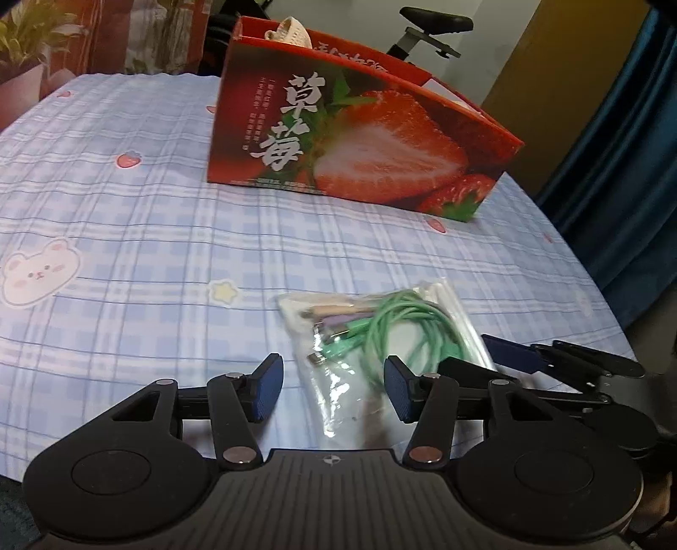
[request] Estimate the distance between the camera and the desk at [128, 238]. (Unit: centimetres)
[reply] 18.5 cm
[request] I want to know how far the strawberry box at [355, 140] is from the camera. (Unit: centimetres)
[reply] 24.6 cm
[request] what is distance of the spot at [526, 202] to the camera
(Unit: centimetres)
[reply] 54.1 cm
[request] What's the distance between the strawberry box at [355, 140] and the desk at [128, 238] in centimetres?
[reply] 19.4 cm
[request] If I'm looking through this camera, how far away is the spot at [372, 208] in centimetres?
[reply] 30.6 cm
